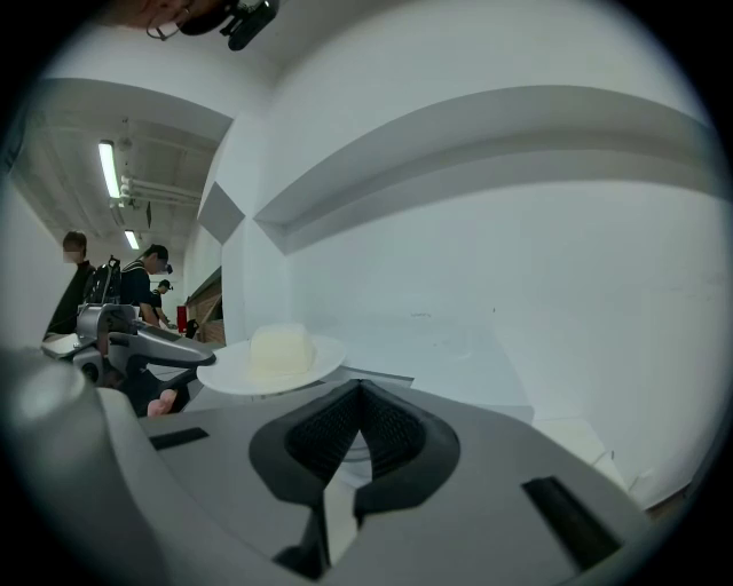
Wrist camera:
<question>Need to know the nearer one: the surface at column 386, row 302 or the surface at column 521, row 305.</question>
<answer>The surface at column 521, row 305</answer>
<question>Depth-wise, which is further back, the surface at column 355, row 392 or the surface at column 228, row 184?</question>
<answer>The surface at column 228, row 184</answer>
<question>What's the camera's distance to the surface at column 385, row 180?</question>
<answer>Approximately 18.9 in</answer>
<question>Quick one: depth of the surface at column 343, row 316?</question>
<answer>Approximately 22.4 in</answer>
<question>The surface at column 355, row 392 from the surface at column 385, row 180, distance?</question>
<answer>Approximately 22.3 in</answer>
<question>Please report the distance between the lens and the surface at column 353, row 180.</question>
<answer>Approximately 20.2 in</answer>
<question>what is distance between the surface at column 343, row 316 and the surface at column 353, row 180</question>
<answer>Approximately 18.0 in</answer>
